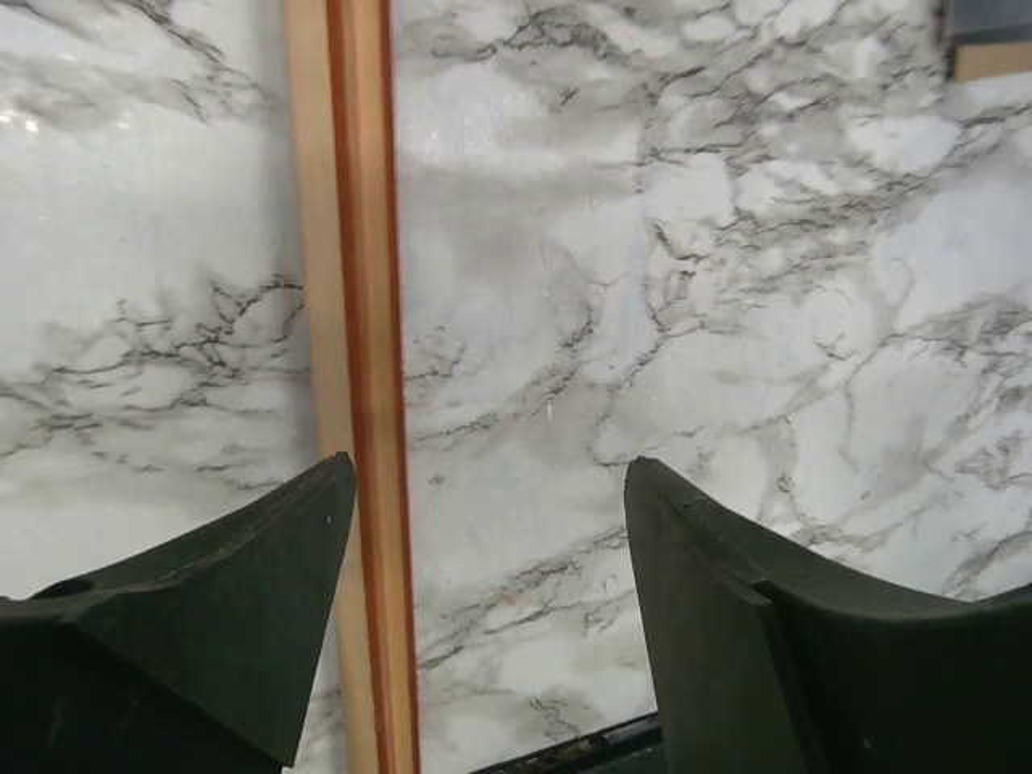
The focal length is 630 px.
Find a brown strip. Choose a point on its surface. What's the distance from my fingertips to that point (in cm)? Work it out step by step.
Where the fingertips would meet: pixel (493, 474), depth: about 14.9 cm
Brown strip: pixel (339, 73), depth: about 17.9 cm
Ahead = object depth - fingertip depth = 17.9 - 14.9 = 3.0 cm
Right of the fingertips: about -4.5 cm
Down from the fingertips: about -11.0 cm
Straight-line distance = sqrt(ahead^2 + right^2 + down^2) = sqrt(3.0^2 + (-4.5)^2 + (-11.0)^2) = 12.3 cm
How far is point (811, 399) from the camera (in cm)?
31.2
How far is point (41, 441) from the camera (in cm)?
17.8
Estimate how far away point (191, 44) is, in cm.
16.6
